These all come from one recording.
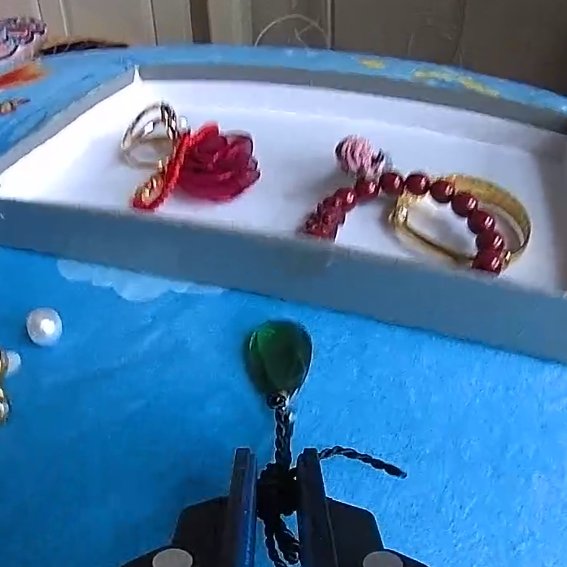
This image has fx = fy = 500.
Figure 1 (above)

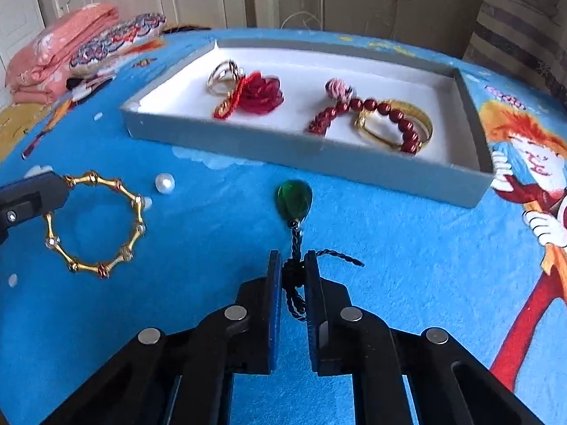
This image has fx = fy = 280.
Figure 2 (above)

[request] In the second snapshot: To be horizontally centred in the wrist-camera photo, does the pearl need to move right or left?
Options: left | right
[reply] right
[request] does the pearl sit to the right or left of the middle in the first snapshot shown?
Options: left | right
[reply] left
